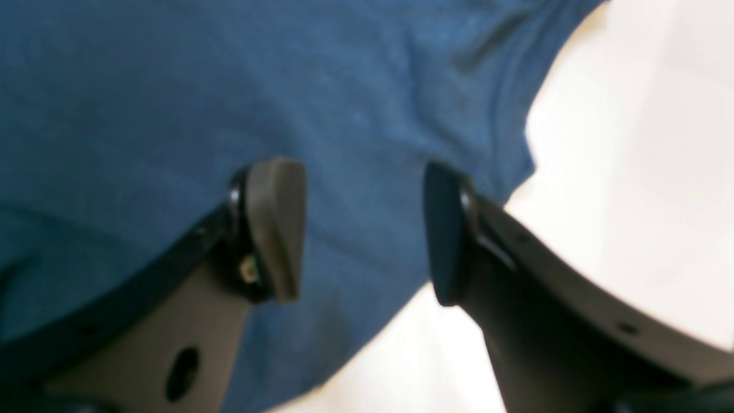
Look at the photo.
Tell me the distance from the viewpoint to pixel (363, 7). Answer in inches. 7.8
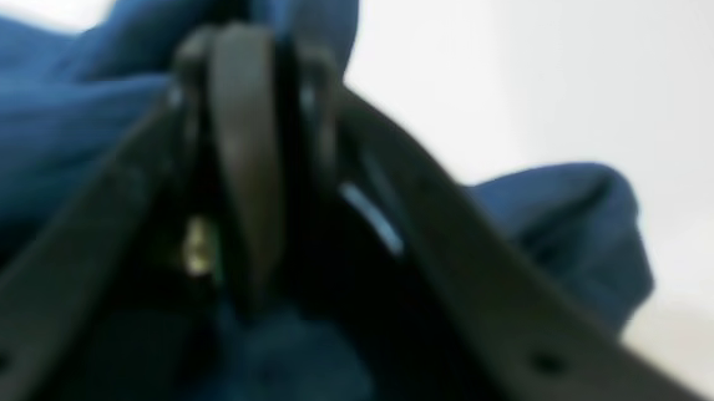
Tell me the distance from the viewpoint to pixel (166, 186). Answer in inches. 3.3
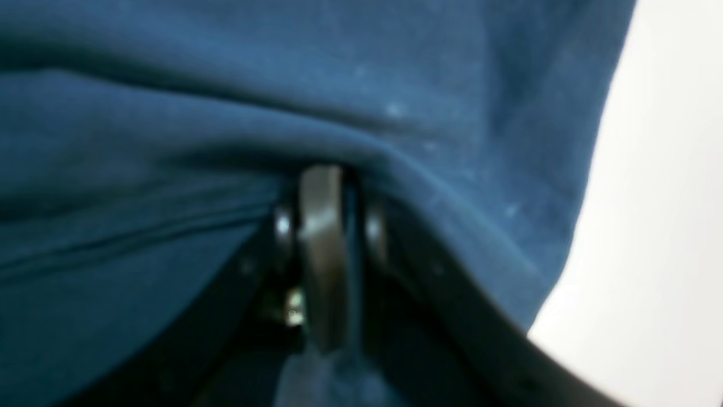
Tell me the distance from the viewpoint to pixel (508, 399). Answer in inches. 2.1
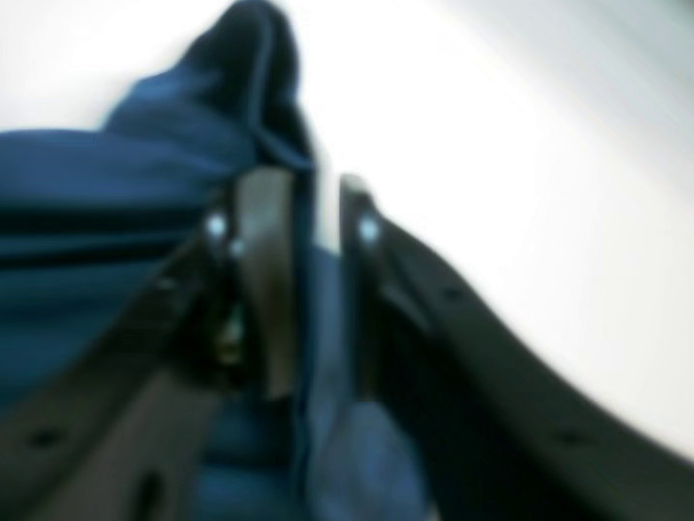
Tell me the distance from the viewpoint to pixel (444, 20). Answer in inches. 12.8
